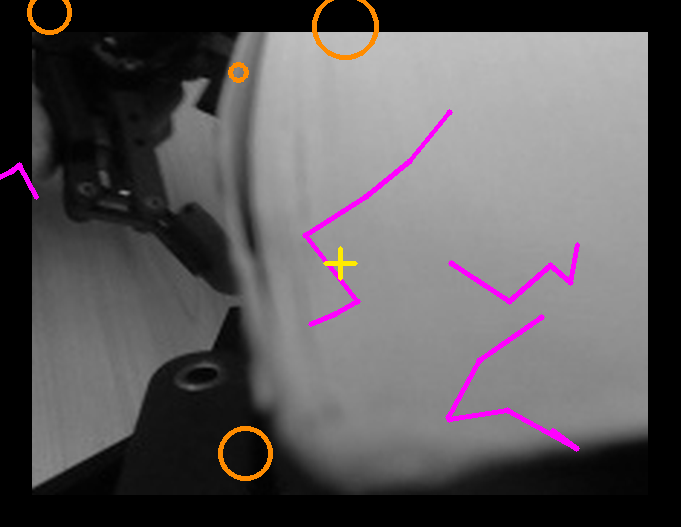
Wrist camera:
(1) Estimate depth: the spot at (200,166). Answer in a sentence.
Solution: The camera sees the spot at (200,166) at a depth of 39.5 cm.
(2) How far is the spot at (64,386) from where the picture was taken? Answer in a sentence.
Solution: The spot at (64,386) has a depth from the camera of 29.2 cm.
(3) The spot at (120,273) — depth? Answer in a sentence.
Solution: In this image, the depth of the spot at (120,273) is roughly 33.6 cm.
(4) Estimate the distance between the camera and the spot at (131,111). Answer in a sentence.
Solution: Looking through the camera, the spot at (131,111) is about 23.1 cm away.
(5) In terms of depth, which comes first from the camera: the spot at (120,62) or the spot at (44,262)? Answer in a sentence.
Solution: Measured from the camera, the closer of the spot at (120,62) and the spot at (44,262) is the spot at (120,62).
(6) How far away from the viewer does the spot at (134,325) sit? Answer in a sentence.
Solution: Seen from the camera, the spot at (134,325) lies at a depth of 31.5 cm.
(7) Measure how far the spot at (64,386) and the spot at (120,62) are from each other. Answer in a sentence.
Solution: Measured in 3D, the distance from the spot at (64,386) to the spot at (120,62) is 15.1 cm.
